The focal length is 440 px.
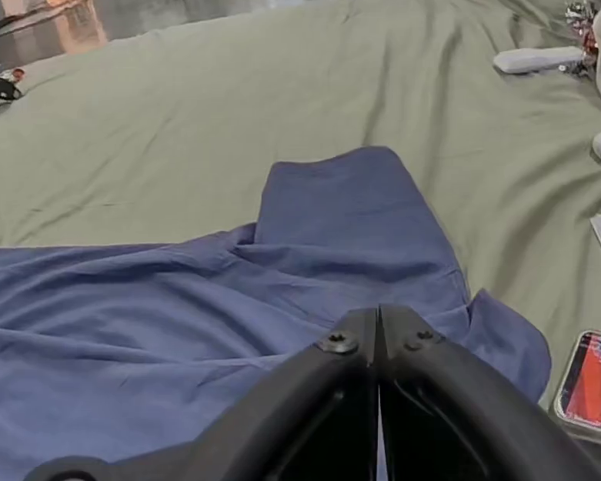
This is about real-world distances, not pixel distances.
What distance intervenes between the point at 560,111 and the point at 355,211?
290 mm

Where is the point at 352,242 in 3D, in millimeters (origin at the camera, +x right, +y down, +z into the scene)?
(44, 2, 377)

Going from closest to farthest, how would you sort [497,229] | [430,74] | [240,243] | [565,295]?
[565,295] < [497,229] < [240,243] < [430,74]

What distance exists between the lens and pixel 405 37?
2.286 ft

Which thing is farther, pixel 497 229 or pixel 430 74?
pixel 430 74

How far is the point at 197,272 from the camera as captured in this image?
0.404 metres

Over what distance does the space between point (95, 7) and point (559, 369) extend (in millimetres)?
6159

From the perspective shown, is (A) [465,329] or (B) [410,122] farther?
(B) [410,122]

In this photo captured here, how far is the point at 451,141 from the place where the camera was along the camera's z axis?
45.4cm

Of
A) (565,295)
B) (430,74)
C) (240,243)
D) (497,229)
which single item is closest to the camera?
(565,295)

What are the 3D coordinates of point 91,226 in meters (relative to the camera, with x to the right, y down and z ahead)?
(-0.248, -0.004, 0.493)

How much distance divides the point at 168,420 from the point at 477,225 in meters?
0.296

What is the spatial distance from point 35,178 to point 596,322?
2.376 ft

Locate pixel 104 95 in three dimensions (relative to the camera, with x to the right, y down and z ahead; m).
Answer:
(-0.406, -0.264, 0.805)

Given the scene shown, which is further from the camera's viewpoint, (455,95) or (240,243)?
(455,95)

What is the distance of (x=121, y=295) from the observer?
15.88 inches

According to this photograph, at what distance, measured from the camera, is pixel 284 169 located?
19.07 inches

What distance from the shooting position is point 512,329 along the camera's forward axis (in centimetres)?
27.9

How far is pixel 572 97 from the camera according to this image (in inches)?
17.97

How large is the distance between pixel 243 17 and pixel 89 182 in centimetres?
67.8

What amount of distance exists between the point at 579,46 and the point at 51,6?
303.36 inches

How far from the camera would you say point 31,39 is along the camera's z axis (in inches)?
174.15

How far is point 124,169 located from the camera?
0.570m
